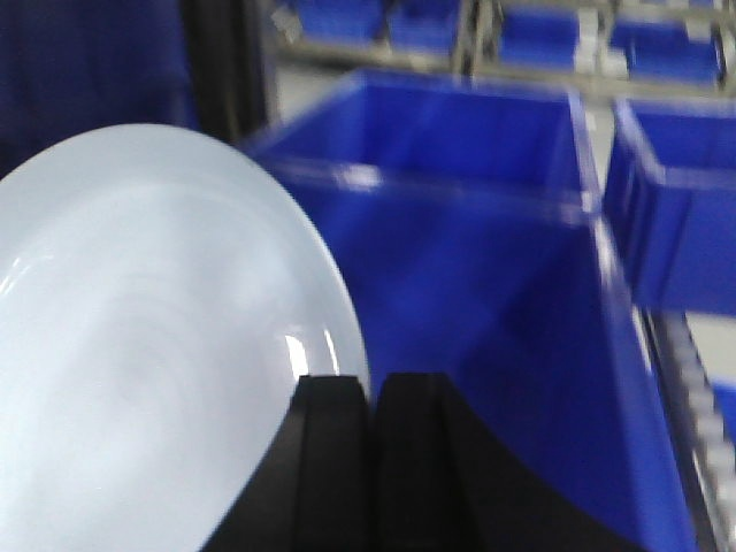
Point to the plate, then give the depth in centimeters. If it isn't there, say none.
137,345, 17.3 centimeters
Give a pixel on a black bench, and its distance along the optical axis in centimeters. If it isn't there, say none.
none
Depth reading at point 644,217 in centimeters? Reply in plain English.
Roughly 58.6 centimeters.
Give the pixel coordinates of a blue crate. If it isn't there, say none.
460,265
